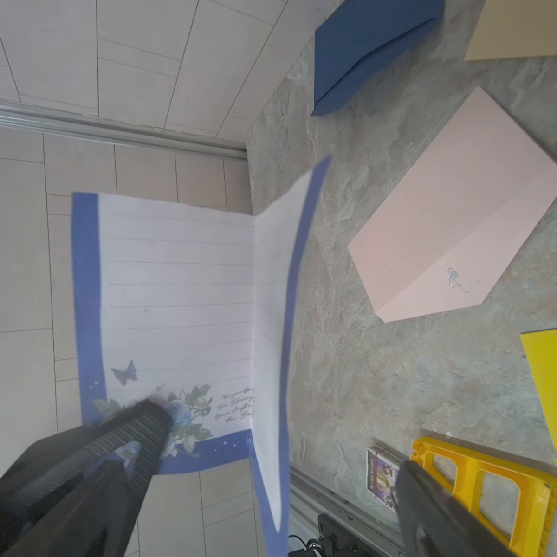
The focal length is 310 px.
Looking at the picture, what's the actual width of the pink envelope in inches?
5.9 inches
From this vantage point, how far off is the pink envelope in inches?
14.0 inches
